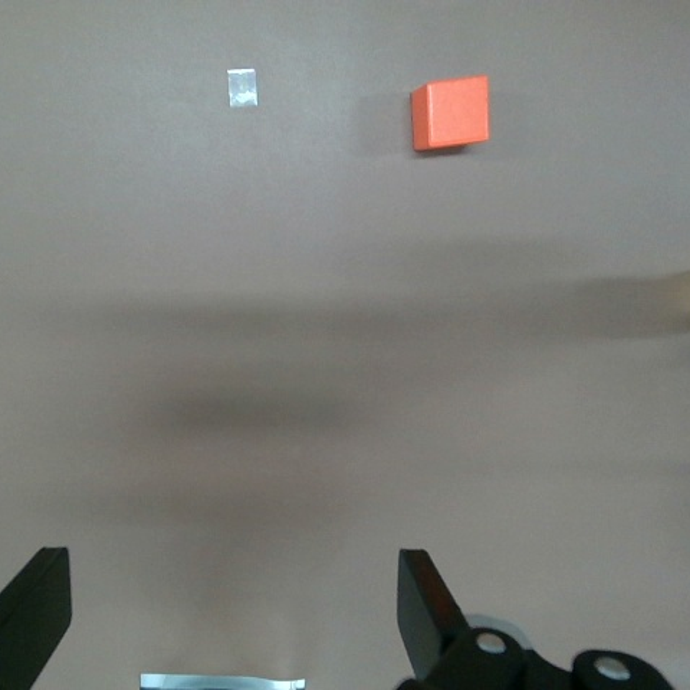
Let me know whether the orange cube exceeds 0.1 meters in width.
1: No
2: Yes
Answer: 1: No
